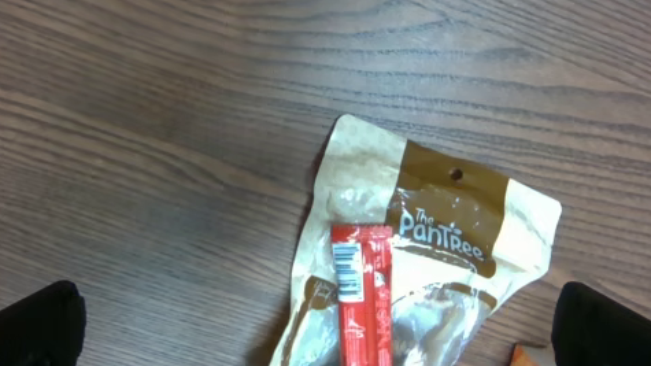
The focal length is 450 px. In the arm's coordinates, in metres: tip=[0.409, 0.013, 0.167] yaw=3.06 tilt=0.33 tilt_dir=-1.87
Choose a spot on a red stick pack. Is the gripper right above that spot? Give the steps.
Red stick pack: pixel (361, 241)
Spot straight below the gripper: (289, 166)
Offset right in the image ~ 0.038 m
Offset up in the image ~ -0.036 m
Image right, in the arm's axes = (cos(yaw), sin(yaw)) = (cos(3.06), sin(3.06)) = (-0.997, 0.082)
Image up, in the arm's axes = (-sin(yaw), cos(yaw)) = (-0.082, -0.997)
Move = offset right * image right + offset up * image up = 0.038 * (-0.997, 0.082) + (-0.036) * (-0.082, -0.997) = (-0.035, 0.039) m
New position = tip + move = (0.409, 0.013) + (-0.035, 0.039) = (0.374, 0.052) m
Length of the move = sqrt((-0.035)**2 + 0.039**2) = 0.052 m
Lined up (within 0.02 m)? 0.052 >= 0.02, so no
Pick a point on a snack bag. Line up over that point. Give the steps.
Snack bag: pixel (470, 221)
Spot straight below the gripper: (289, 166)
Offset right in the image ~ 0.104 m
Offset up in the image ~ -0.028 m
Image right, in the arm's axes = (cos(yaw), sin(yaw)) = (cos(3.06), sin(3.06)) = (-0.997, 0.082)
Image up, in the arm's axes = (-sin(yaw), cos(yaw)) = (-0.082, -0.997)
Move = offset right * image right + offset up * image up = 0.104 * (-0.997, 0.082) + (-0.028) * (-0.082, -0.997) = (-0.101, 0.036) m
New position = tip + move = (0.409, 0.013) + (-0.101, 0.036) = (0.308, 0.049) m
Length of the move = sqrt((-0.101)**2 + 0.036**2) = 0.107 m
Lined up already (within 0.02 m)? 0.107 >= 0.02, so no
